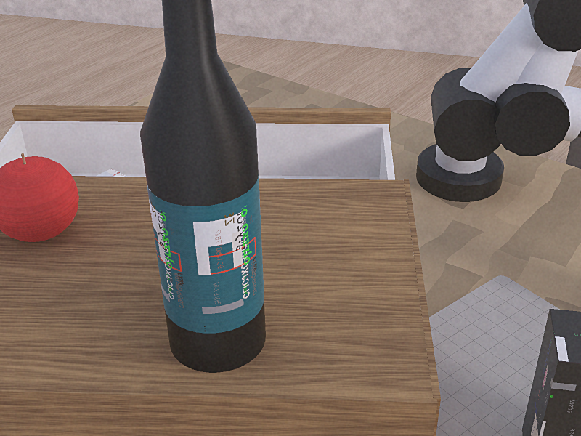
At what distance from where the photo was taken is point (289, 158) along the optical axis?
3.223 ft

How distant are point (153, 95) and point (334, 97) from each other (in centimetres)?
96.9

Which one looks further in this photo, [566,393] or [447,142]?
[447,142]

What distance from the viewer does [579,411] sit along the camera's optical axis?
66.8cm

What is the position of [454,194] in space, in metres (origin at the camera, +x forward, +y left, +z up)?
(1.127, -0.239, 0.034)

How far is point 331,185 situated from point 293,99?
2.162 ft

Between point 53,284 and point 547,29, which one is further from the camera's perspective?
point 547,29

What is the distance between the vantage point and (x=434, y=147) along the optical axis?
1202 millimetres

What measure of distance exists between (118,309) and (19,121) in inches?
17.25

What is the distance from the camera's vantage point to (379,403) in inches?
21.95

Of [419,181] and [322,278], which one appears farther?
[419,181]

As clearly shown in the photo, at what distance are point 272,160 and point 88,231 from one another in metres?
0.31

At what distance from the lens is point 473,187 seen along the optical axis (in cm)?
111.8

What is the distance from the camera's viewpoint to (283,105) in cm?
140.7

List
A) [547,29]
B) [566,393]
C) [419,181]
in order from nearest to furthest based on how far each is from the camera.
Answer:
[566,393] → [547,29] → [419,181]

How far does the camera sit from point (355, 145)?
3.175 ft

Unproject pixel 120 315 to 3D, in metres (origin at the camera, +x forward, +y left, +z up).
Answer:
(0.637, 0.140, -0.080)

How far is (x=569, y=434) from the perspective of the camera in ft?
2.25

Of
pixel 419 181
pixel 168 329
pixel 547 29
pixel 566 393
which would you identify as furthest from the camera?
pixel 419 181

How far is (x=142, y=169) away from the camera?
3.291 ft

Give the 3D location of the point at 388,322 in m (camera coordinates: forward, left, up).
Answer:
(0.625, -0.079, -0.084)

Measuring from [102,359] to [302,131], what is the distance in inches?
17.82

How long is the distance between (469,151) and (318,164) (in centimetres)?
24.6
